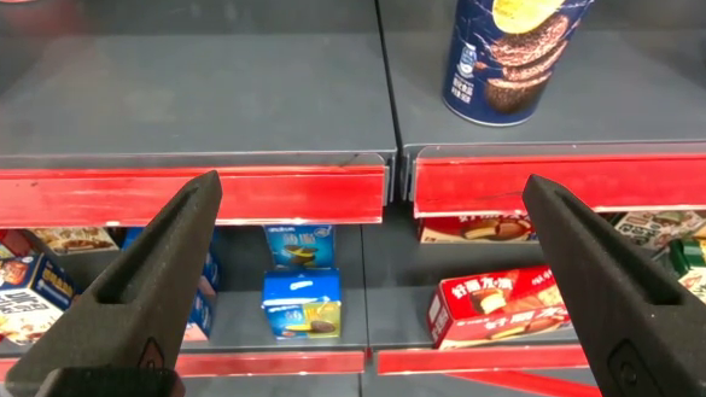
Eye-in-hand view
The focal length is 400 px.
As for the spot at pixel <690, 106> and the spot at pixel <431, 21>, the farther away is the spot at pixel <431, 21>.
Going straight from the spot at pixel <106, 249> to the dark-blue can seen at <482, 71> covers 67.1 centimeters.
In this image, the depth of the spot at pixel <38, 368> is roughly 6.2 centimeters.
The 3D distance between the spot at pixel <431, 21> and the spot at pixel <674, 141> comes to 20.6 centimeters.
